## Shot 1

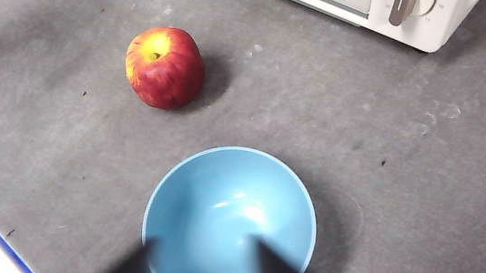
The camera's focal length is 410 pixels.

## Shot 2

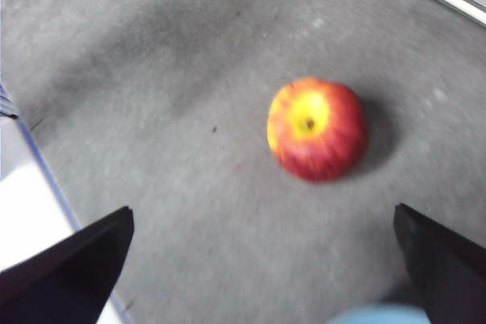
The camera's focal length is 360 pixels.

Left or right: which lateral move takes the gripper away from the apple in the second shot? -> left
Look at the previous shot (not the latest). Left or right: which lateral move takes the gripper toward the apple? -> left
